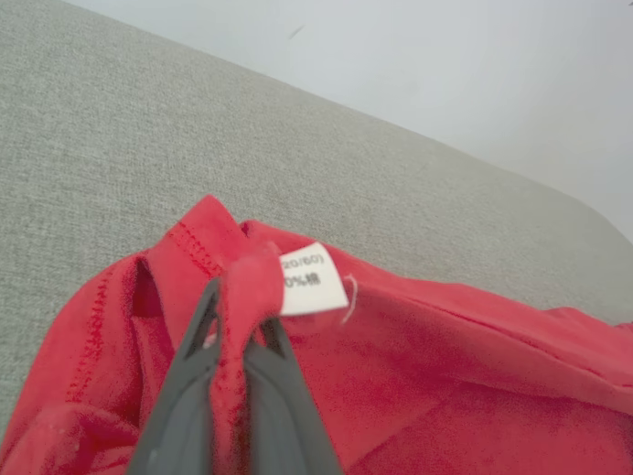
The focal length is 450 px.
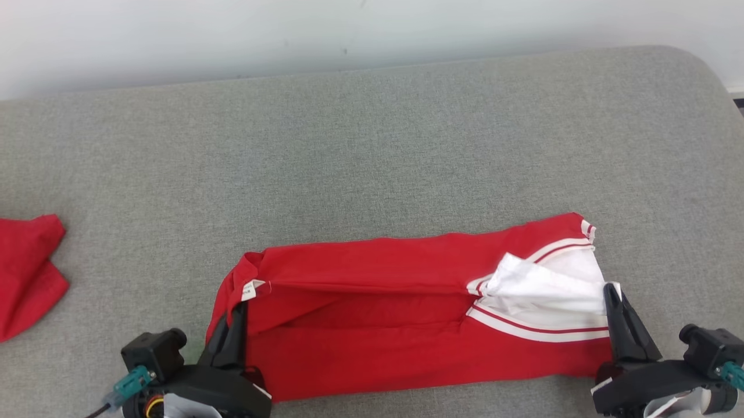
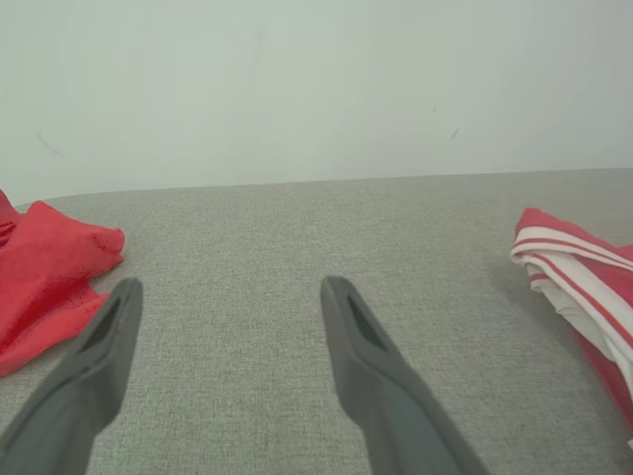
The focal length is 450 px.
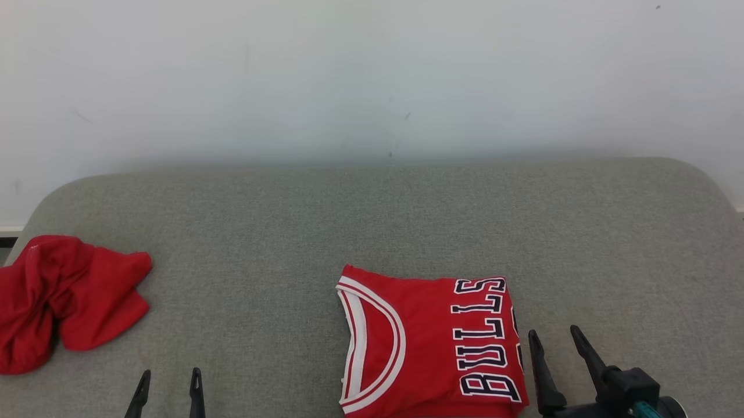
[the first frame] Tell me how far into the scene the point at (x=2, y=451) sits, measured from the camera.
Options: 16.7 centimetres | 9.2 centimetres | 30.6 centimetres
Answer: 9.2 centimetres
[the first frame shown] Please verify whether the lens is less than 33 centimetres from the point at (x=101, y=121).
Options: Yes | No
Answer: Yes
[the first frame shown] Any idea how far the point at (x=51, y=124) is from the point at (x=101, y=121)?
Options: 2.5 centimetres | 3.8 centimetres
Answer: 2.5 centimetres
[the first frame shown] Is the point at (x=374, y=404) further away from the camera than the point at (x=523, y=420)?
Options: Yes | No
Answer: No
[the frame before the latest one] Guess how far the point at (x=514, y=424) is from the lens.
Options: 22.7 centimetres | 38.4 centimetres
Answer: 22.7 centimetres
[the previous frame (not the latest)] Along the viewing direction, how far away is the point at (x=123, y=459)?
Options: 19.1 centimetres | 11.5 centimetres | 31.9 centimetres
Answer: 19.1 centimetres
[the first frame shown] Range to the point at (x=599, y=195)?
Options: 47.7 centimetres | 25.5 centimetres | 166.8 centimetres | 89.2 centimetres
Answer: 89.2 centimetres
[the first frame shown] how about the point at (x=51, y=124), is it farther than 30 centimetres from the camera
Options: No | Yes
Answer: No
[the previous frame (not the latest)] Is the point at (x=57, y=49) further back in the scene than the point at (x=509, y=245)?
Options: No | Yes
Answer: Yes
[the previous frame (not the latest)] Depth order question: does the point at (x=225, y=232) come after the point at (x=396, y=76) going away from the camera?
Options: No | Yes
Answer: No
